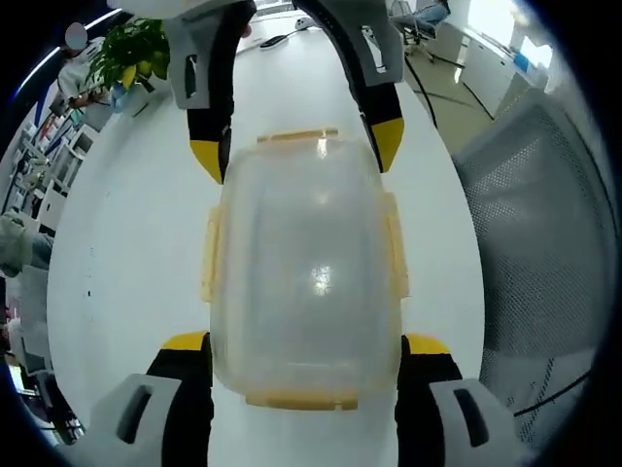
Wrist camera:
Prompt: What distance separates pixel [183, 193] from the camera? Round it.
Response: 23 cm

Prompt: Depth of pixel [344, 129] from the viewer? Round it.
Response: 23 cm

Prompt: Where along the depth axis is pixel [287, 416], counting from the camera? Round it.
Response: 14 cm

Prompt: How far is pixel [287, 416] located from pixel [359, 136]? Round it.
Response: 31 cm

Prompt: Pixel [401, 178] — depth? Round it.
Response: 20 cm

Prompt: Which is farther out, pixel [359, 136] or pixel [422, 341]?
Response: Pixel [359, 136]

